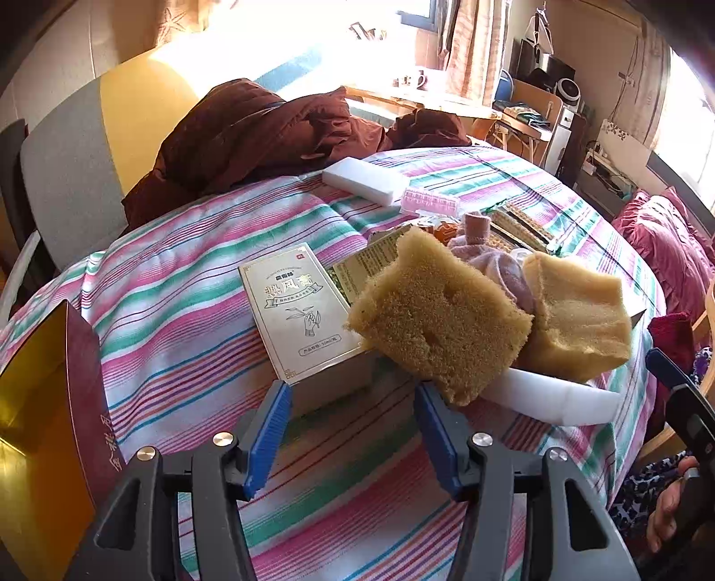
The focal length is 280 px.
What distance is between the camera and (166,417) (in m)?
0.148

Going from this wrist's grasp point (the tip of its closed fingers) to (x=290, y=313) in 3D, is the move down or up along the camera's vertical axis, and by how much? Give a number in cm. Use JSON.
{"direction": "up", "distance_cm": 3.4}

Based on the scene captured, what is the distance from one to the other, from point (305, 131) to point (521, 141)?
6.225 ft

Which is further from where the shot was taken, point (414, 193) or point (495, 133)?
point (495, 133)

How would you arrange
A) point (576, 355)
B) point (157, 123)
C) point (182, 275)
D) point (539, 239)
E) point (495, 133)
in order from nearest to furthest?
1. point (576, 355)
2. point (182, 275)
3. point (539, 239)
4. point (157, 123)
5. point (495, 133)

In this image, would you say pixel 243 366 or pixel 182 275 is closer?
pixel 243 366

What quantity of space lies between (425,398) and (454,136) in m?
0.562

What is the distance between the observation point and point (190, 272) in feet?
0.754

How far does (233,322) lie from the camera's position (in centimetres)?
20.4

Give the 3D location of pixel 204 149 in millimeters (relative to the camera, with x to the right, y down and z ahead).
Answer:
(-203, -225, 290)

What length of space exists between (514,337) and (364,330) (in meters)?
0.076

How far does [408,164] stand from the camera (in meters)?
0.388

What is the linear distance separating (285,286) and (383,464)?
0.398 ft

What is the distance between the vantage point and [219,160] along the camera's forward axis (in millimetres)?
288

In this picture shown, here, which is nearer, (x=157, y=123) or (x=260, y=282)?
(x=260, y=282)

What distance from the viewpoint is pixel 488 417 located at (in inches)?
6.35

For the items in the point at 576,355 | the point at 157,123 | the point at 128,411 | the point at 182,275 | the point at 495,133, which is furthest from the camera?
the point at 495,133

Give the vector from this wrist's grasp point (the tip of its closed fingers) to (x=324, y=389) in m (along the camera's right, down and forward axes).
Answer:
(-0.015, 0.007, 0.015)

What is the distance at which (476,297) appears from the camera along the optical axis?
12.1cm

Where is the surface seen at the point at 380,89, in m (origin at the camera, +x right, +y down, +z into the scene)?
(0.123, -0.928, 0.860)

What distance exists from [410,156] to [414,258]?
1.271 ft

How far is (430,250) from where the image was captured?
0.122 metres

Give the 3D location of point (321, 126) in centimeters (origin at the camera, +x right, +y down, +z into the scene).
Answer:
(-4.0, -24.5, 30.1)

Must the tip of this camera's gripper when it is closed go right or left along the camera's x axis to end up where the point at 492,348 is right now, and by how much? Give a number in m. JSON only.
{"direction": "right", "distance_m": 0.068}

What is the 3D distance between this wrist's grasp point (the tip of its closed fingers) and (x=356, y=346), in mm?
20

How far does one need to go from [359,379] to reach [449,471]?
0.096 m

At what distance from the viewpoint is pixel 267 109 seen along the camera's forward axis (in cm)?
25.6
